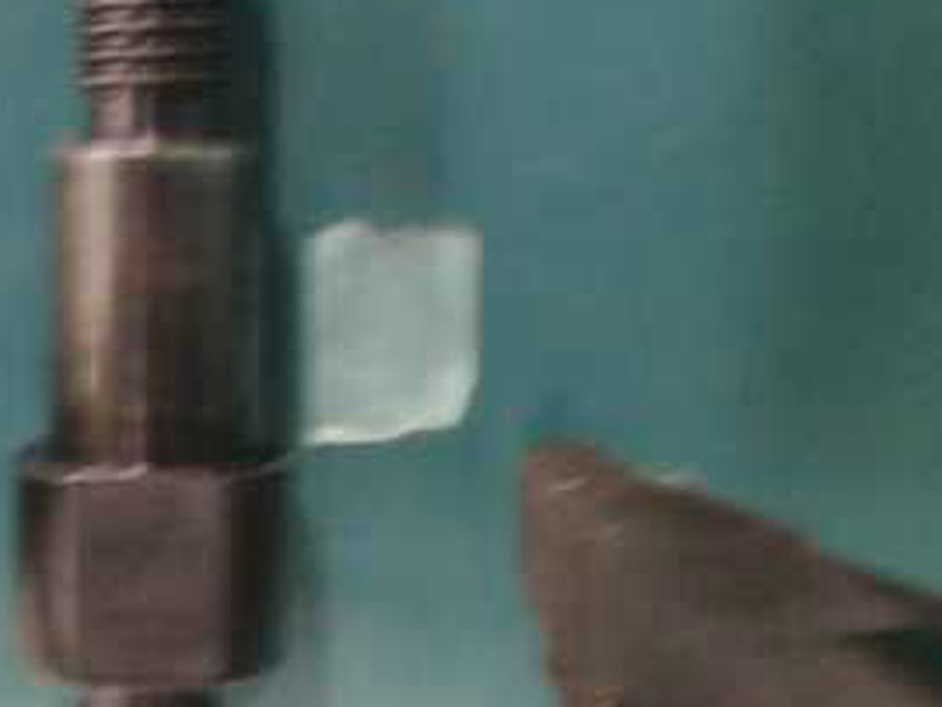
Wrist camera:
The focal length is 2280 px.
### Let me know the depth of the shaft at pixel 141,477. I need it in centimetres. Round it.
around 15 cm

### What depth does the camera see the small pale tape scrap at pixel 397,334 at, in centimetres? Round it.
around 17 cm

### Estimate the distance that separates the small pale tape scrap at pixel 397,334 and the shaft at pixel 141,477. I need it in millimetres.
around 25 mm

